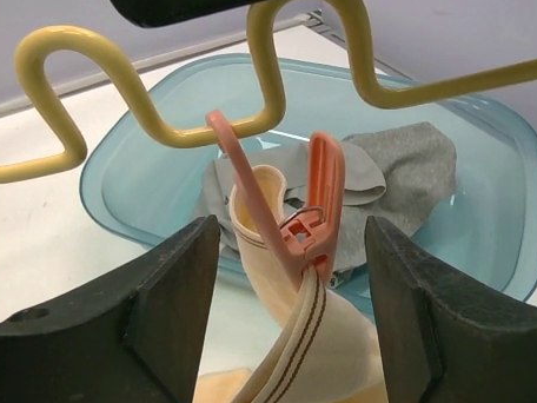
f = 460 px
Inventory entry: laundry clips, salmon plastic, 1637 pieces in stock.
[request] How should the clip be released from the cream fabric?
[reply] Squeeze the clip's two arms together to open its jaws, rather than pulling the fabric out.
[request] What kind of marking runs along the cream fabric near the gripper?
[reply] Stripes
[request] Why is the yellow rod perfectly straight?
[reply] The yellow rod isn't straight; it is bent into wavy curves.
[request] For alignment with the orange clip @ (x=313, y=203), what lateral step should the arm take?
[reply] 0.7 centimeters right
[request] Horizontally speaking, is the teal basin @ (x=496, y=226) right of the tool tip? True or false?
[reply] true
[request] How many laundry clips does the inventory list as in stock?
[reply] 1637 pieces
